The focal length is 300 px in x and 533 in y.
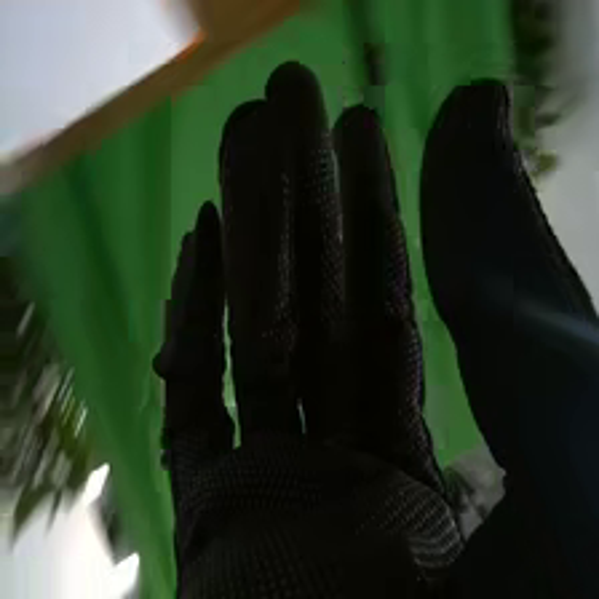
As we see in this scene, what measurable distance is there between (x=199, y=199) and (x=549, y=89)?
2541 mm

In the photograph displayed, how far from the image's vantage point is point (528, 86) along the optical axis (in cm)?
216.8

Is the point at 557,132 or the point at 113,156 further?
the point at 557,132

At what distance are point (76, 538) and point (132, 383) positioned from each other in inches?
89.05

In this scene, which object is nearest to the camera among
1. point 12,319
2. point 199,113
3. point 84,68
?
point 84,68

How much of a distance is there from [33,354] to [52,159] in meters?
2.490

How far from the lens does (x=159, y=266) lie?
1.194m

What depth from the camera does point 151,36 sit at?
9.81 inches

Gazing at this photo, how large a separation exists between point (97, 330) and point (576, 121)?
310.5 centimetres

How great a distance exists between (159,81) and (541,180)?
2.785 meters

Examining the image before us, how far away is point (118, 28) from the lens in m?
0.226

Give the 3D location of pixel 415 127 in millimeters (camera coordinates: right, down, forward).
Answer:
(464, -392, 1231)

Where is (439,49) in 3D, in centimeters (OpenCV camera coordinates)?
(56.1, -56.9, 122.3)

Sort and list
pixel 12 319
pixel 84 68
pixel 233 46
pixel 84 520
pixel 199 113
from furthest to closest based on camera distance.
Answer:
1. pixel 84 520
2. pixel 12 319
3. pixel 199 113
4. pixel 233 46
5. pixel 84 68

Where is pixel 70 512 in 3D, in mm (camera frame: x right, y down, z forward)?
(-2087, 1090, 2699)

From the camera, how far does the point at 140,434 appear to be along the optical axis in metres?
1.241

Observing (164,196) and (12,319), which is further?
(12,319)

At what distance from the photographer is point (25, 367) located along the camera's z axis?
6.978 ft

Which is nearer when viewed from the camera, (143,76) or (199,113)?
(143,76)

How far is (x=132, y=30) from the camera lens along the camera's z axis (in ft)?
0.773

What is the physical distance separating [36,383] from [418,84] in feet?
8.920

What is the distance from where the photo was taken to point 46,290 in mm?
1112

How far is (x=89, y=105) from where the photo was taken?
0.932 feet
